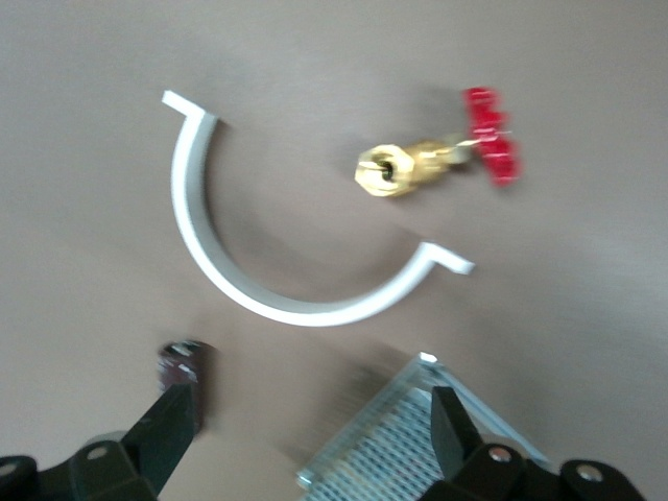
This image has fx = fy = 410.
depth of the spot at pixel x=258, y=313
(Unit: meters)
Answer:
0.271 m
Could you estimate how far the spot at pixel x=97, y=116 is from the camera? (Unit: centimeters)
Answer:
26.7 cm
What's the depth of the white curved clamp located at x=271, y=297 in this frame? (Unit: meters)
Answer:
0.258 m
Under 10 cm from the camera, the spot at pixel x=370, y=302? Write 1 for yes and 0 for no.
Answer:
0
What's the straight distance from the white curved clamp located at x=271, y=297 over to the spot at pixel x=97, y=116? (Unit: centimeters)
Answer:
16.8 cm
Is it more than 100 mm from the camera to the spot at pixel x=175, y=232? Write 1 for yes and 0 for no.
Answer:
1
